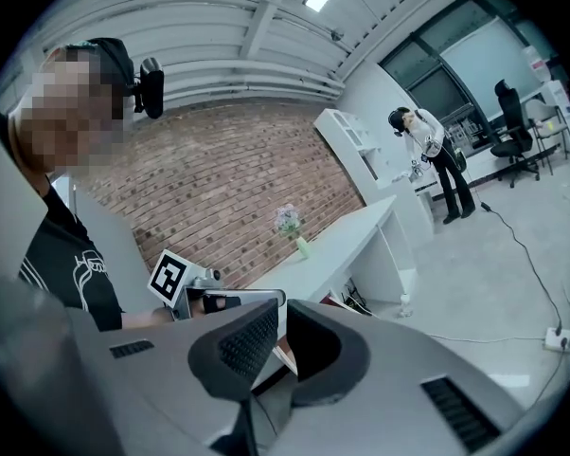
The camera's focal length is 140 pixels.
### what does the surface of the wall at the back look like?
it has a brownish brick pattern with lighter lines between the bricks.

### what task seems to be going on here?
someone using a hand-held gripper, maybe recording demonstrations

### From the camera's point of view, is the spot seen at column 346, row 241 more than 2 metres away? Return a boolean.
false

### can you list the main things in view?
two people, flowers in a vase, white furniture, office chairs, a cable, a black-and-white marker, gripper jaws

